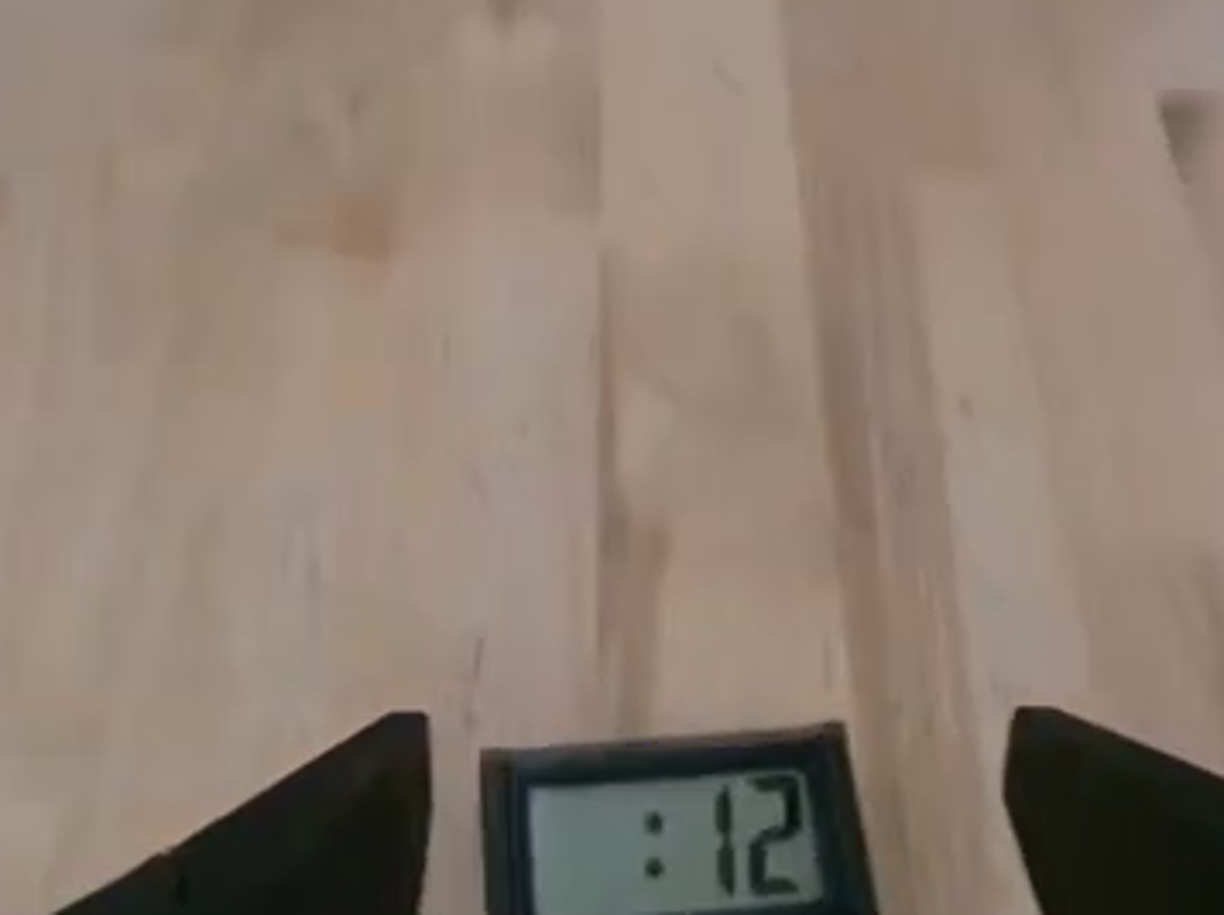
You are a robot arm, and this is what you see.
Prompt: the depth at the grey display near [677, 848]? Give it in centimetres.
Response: 18.5 centimetres.

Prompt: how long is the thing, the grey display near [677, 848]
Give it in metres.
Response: 0.047 metres.

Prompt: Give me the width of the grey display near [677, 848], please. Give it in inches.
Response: 0.9 inches.

